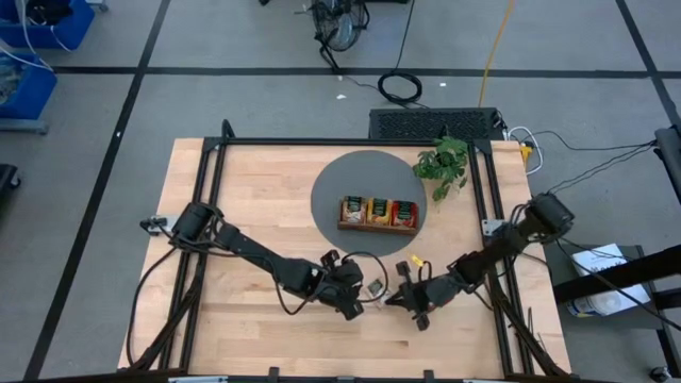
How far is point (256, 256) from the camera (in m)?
0.701
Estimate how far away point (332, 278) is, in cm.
83.5
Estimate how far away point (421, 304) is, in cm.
81.1
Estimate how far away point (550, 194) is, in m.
0.670
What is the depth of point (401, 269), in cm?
87.4
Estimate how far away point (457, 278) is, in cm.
76.4
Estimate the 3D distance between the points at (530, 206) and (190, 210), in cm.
68.6
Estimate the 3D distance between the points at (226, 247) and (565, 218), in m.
0.658
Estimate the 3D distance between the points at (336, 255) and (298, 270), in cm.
17.4
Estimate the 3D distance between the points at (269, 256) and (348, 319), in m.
0.277
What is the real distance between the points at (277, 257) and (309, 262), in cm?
8.0
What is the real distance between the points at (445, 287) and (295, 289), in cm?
33.7
